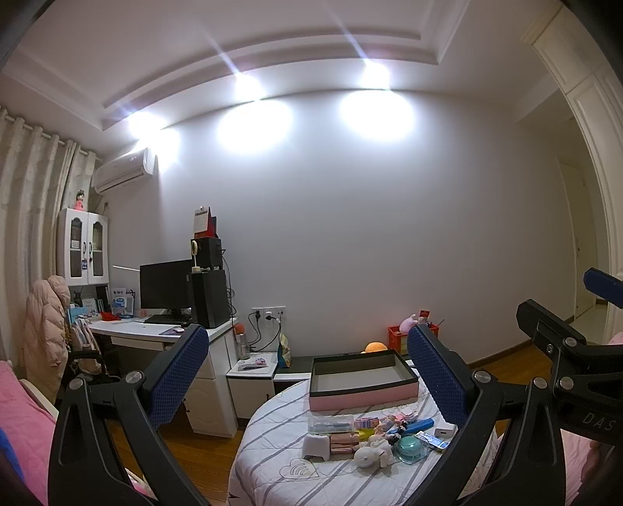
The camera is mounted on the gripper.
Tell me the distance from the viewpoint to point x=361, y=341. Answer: Close to 5.3 ft.
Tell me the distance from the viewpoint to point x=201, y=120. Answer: Close to 6.0 ft.
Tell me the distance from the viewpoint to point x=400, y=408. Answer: Close to 1.5 ft.
